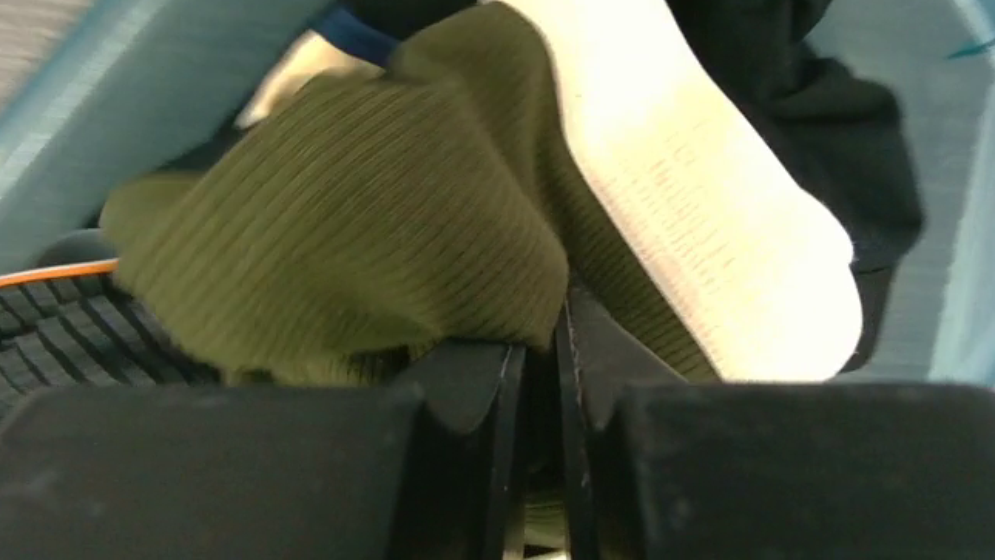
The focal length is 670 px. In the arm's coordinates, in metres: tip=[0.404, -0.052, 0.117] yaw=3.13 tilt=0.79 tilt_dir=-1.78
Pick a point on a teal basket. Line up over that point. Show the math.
Teal basket: at (188, 28)
Spot straight below the gripper: (492, 218)
Offset right in the image ≈ -0.078 m
Offset up in the image ≈ 0.057 m
Image right, in the arm's axes = (cos(yaw), sin(yaw)) = (cos(3.13), sin(3.13)) = (-1.000, 0.012)
Image up, in the arm's axes = (-sin(yaw), cos(yaw)) = (-0.012, -1.000)
Move = offset right × image right + offset up × image up = -0.078 × (-1.000, 0.012) + 0.057 × (-0.012, -1.000) = (0.077, -0.058) m
Target = tip + move = (0.404, -0.052) + (0.077, -0.058) = (0.481, -0.110) m
Length of the move = √(0.077² + (-0.058)²) = 0.096 m
Lined up already (within 0.02 m)? 0.096 ≥ 0.02, so no
